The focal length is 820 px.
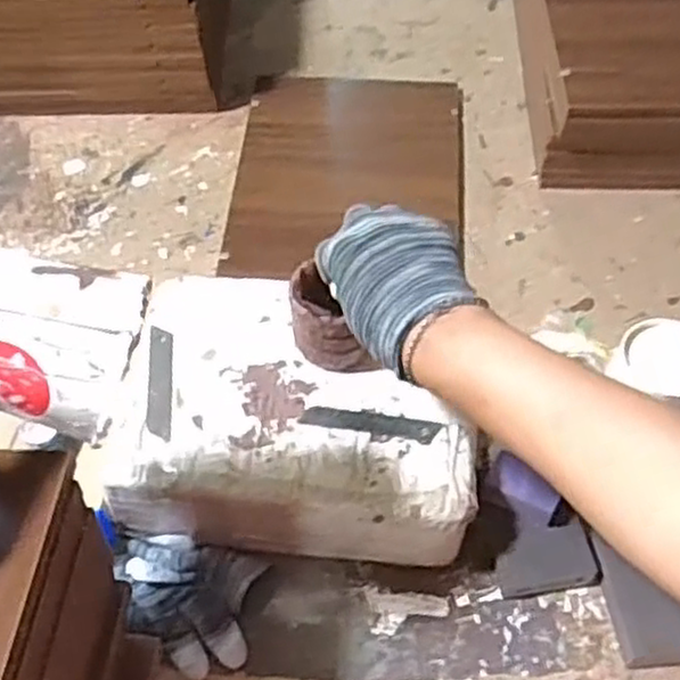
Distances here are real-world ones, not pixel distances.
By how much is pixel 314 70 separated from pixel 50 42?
0.996ft

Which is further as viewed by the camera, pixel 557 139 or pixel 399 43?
pixel 399 43

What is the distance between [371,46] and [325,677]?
2.461ft

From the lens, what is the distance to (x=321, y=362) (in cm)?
61.5

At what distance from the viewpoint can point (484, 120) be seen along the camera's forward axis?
0.937 meters

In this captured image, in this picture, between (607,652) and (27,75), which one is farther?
(27,75)

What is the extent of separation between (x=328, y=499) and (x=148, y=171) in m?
0.499

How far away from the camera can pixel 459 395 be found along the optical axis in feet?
1.425

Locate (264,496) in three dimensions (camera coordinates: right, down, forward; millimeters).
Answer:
(-52, 107, 562)

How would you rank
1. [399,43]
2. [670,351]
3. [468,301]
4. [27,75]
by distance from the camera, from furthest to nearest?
[399,43], [27,75], [670,351], [468,301]

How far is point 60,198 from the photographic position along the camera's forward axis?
2.885 feet

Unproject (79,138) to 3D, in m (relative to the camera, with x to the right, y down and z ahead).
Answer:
(-0.298, -0.230, 0.939)

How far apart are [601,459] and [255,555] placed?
331 millimetres

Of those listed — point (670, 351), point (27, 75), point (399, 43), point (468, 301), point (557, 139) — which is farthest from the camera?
point (399, 43)

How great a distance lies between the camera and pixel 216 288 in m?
0.667

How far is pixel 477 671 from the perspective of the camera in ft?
1.895

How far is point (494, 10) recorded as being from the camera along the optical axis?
1.067 m

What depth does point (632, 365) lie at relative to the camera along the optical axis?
54.1cm

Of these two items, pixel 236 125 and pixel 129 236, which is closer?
pixel 129 236

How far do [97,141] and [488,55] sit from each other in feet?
1.580

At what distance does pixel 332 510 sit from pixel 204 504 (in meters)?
0.089

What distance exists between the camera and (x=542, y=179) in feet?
2.892

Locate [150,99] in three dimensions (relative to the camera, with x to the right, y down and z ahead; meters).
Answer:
(-0.215, -0.273, 0.935)
